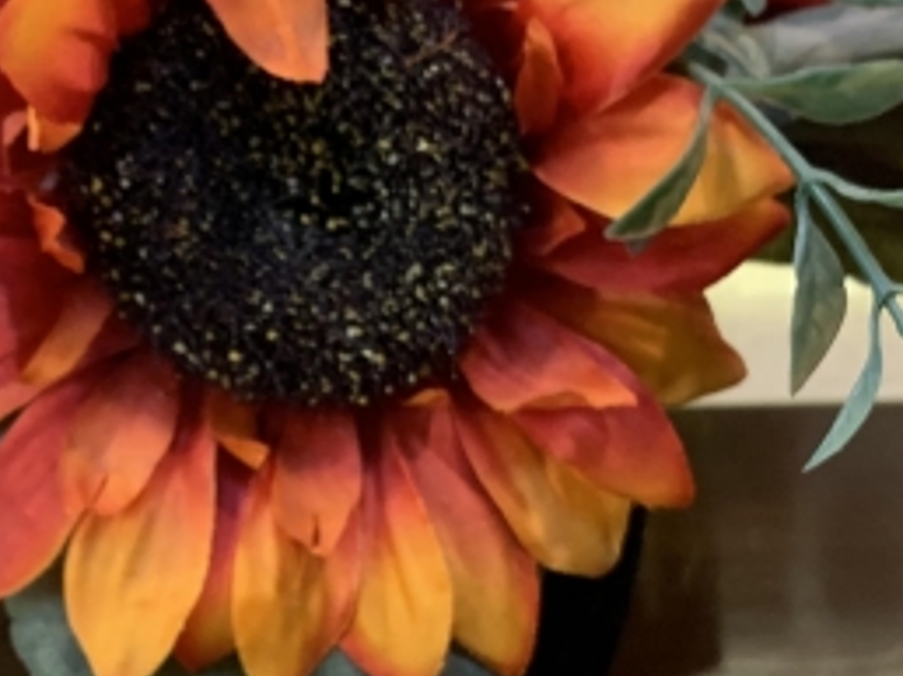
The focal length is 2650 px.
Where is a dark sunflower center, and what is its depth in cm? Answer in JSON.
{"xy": [302, 197], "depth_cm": 33.4}
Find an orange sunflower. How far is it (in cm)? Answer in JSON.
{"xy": [278, 197], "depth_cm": 33.4}
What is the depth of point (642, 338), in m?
0.363
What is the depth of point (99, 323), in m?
0.349
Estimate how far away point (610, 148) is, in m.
0.340
